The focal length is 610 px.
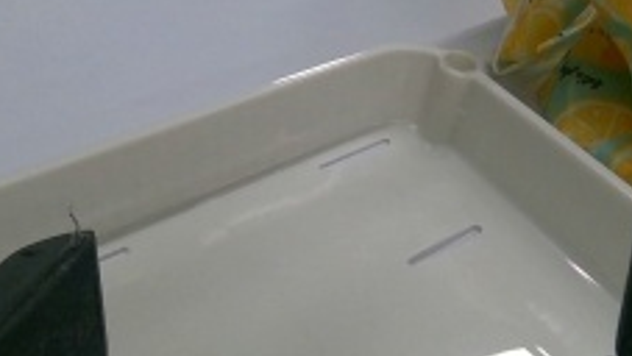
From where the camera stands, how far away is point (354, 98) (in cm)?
24.6

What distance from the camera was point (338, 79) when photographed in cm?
23.6

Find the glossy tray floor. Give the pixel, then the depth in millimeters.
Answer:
(318, 349), 189 millimeters

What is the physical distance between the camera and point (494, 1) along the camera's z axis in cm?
35.0

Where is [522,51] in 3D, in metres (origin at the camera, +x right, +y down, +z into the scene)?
(0.089, -0.054, 0.268)

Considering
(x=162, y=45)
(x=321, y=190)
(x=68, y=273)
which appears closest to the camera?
(x=68, y=273)

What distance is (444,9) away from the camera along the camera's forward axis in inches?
13.39

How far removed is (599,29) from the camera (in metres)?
0.250

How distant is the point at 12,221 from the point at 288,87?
4.13 inches

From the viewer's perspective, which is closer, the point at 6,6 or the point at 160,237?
the point at 160,237

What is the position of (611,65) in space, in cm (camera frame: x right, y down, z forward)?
(11.9, -4.5, 25.2)

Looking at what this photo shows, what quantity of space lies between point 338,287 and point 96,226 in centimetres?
8.7

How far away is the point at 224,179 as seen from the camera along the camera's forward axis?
0.758 ft

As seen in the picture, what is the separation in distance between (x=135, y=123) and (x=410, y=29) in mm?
152

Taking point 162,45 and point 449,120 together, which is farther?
point 162,45

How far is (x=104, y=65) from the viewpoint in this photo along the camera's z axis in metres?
0.284

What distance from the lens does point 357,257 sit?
0.706ft

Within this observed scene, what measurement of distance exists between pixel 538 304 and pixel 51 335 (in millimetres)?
174
